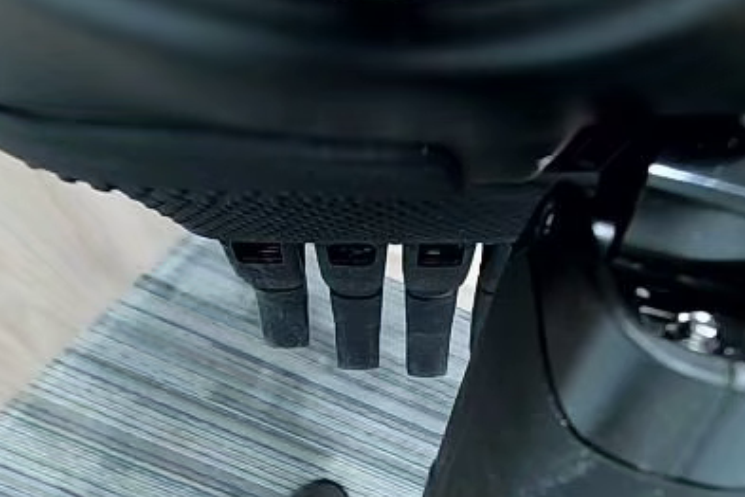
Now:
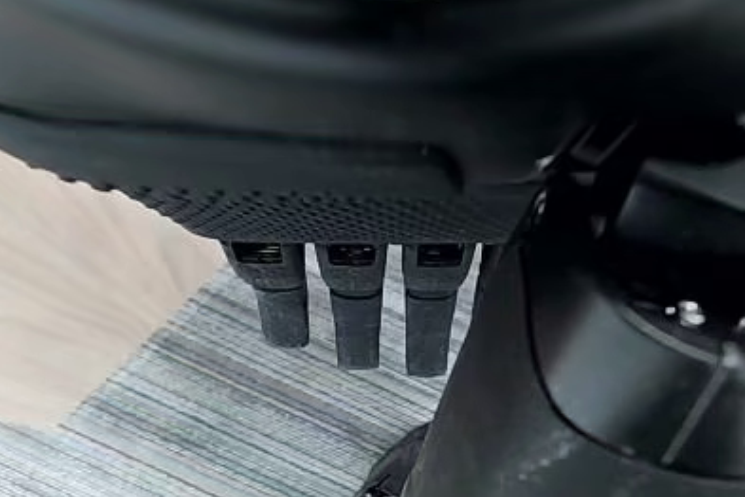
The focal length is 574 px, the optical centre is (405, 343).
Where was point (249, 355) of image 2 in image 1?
[122, 418]
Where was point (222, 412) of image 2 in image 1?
[92, 480]
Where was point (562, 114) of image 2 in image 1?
on the gripper
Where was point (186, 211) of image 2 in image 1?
on the gripper
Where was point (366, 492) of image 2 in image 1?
out of view
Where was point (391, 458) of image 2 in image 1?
out of view
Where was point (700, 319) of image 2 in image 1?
on the gripper
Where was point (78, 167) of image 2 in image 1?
on the gripper
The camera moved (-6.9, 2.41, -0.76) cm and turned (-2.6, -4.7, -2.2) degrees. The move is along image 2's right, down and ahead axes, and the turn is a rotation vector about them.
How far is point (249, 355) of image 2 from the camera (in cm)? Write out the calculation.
In image 1: (122, 418)
Lens distortion: small
With the camera's turn undone = (122, 418) rotated by (2.6, 4.7, 2.2) degrees = (177, 380)
Shift in x = 177 - 249 = -72 px
Pixels from centre = 177 - 405 = -228 px
Depth = (focal length * move right - pixels from centre * move ahead) / shift = (574 * (-6.9) - (-228) * (-0.76)) / (-72) = (-3960.6 - 173.28) / (-72) = -4133.88 / (-72) = 57.4 cm
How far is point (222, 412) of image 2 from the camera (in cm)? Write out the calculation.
In image 1: (92, 480)
Lens distortion: small
With the camera's turn undone = (92, 480) rotated by (2.6, 4.7, 2.2) degrees = (149, 437)
Shift in x = 149 - 222 = -73 px
Pixels from centre = 149 - 405 = -256 px
Depth = (focal length * move right - pixels from centre * move ahead) / shift = (574 * (-6.9) - (-256) * (-0.76)) / (-73) = (-3960.6 - 194.56) / (-73) = -4155.16 / (-73) = 56.9 cm
